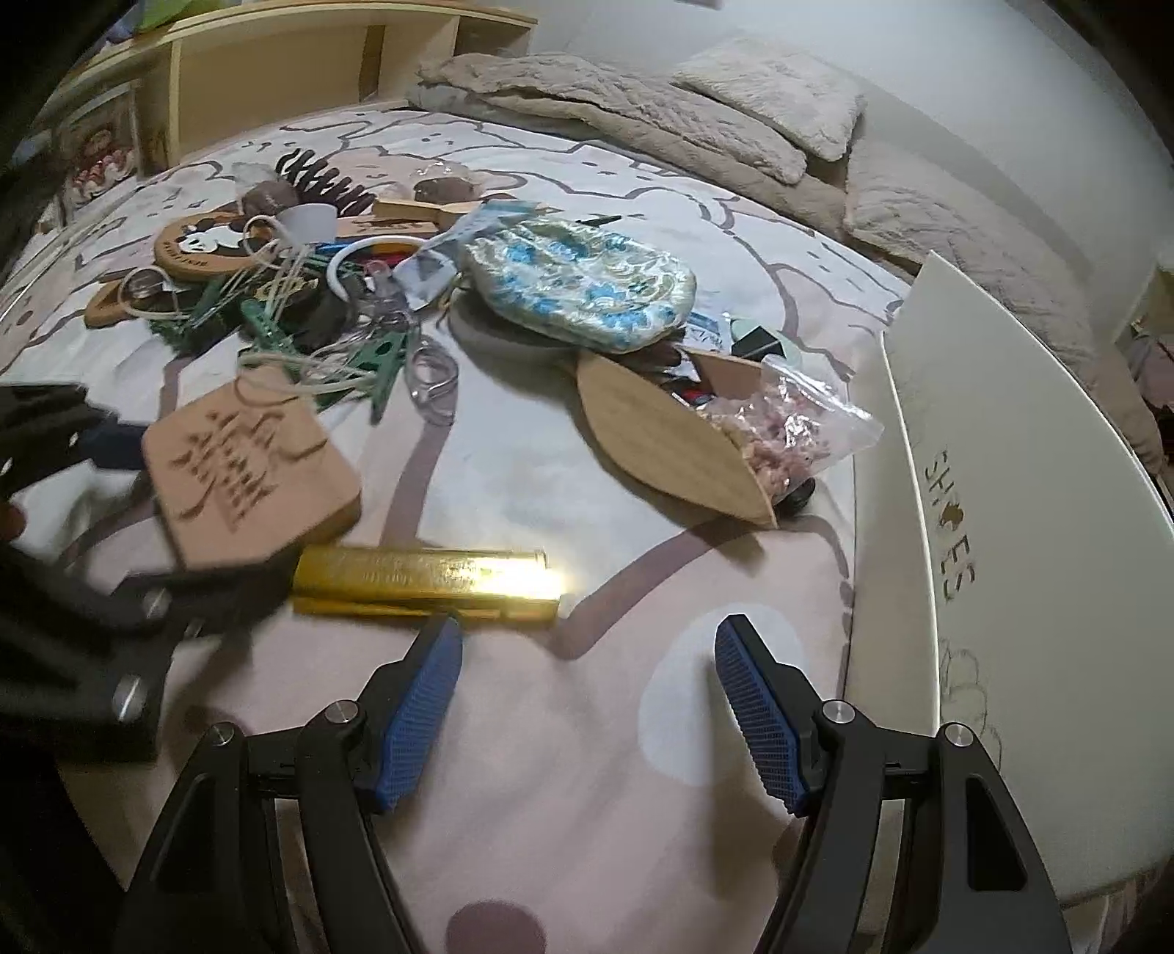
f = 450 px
From this vantage point, how far off is the blue-patterned pouch?
About 18.4 centimetres
From this vantage point, how far off is the small plastic bag seen at (x=792, y=428)?
About 16.4 centimetres
From this vantage point, how far off is the gold lighter?
About 11.2 centimetres
From this vantage point, how far off is the wooden coaster seen at (x=250, y=478)?
About 11.3 centimetres
From this vantage point, how far off is the leaf-shaped wooden board seen at (x=662, y=442)?
About 15.9 centimetres
What's the leaf-shaped wooden board seen at (x=662, y=442)'s width?
About 3.1 centimetres
